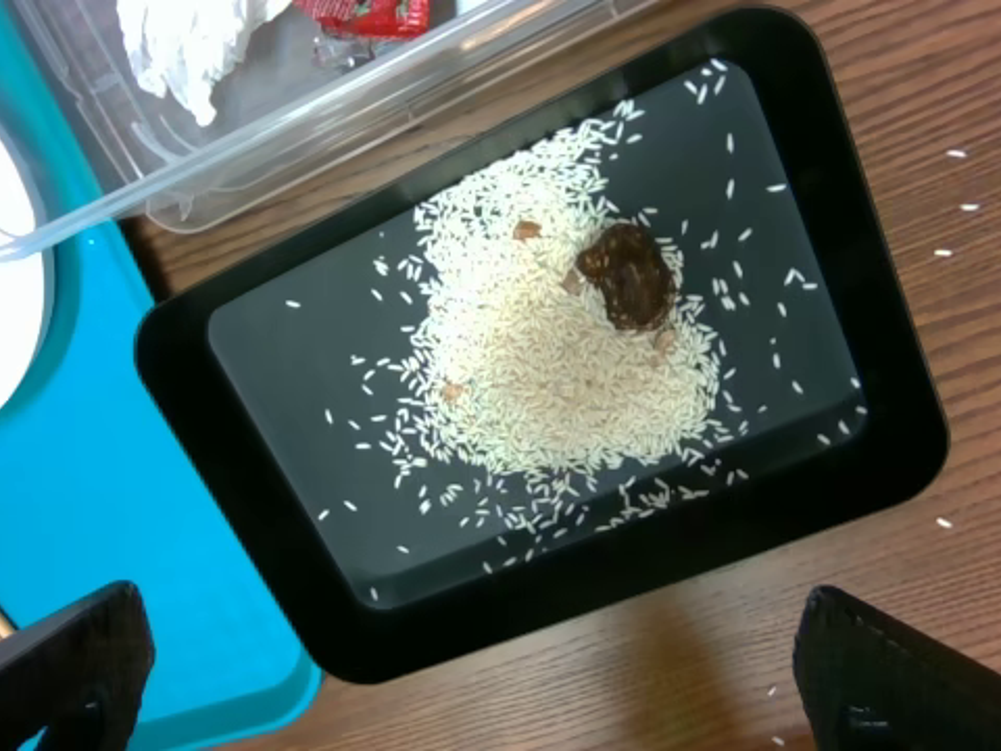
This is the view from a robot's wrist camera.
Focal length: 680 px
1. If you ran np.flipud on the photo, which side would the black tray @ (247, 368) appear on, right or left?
left
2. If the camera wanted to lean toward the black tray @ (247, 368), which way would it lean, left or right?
left
